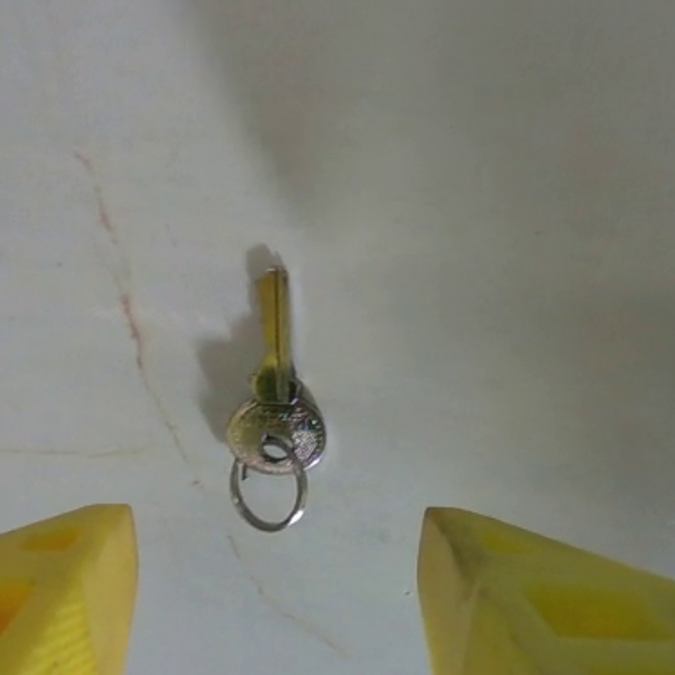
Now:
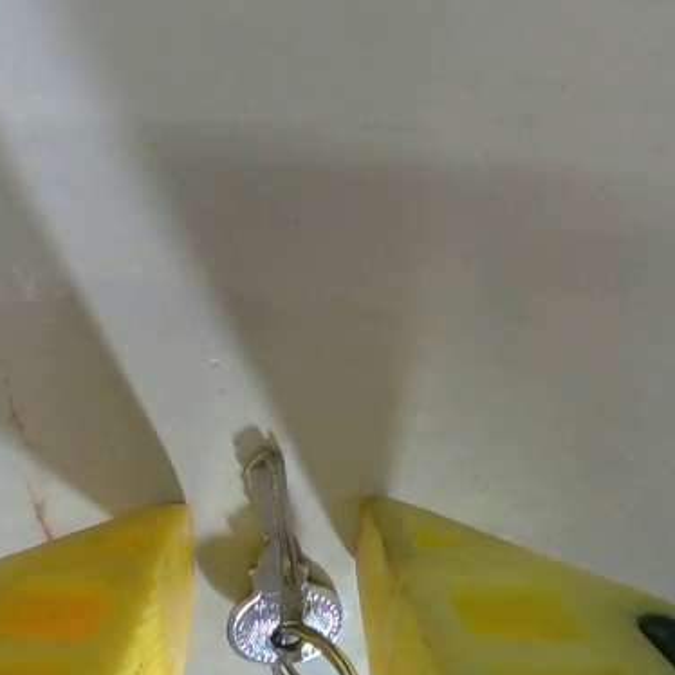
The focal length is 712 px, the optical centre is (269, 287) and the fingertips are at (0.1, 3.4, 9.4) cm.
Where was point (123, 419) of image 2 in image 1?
[176, 220]
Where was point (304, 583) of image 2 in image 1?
[294, 398]
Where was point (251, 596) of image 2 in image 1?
[249, 402]
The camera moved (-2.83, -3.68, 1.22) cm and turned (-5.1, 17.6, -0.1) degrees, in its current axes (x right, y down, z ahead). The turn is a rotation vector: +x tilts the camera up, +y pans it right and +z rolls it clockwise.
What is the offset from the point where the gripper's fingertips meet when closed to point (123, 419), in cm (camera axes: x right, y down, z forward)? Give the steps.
In image 1: (176, 220)
Lens distortion: small
With the camera's turn undone = (176, 220) rotated by (5.1, -17.6, 0.1) degrees = (-67, 145)
Disparity in y = 145 - 419 = -274 px
Pixels from centre = 145 - 287 = -142 px
Depth = (focal length × move down - pixels from centre × move ahead) / disparity = (712 × (-3.68) - (-142) × 1.22) / (-274) = (-2620.16 - (-173.24)) / (-274) = -2446.92 / (-274) = 8.9 cm
Right of the camera = (x - centre x) × depth / focal length = (123 - 269) × 8.9 / 712 = -1.8 cm
Down from the camera = (y - centre y) × depth / focal length = (419 - 287) × 8.9 / 712 = 1.6 cm
Offset = (right, down, depth) - fingertips = (-1.8, 1.6, 8.9) - (0.1, 3.4, 9.4) = (-1.9, -1.8, -0.5) cm
Would the fingertips close on that exact spot? maybe
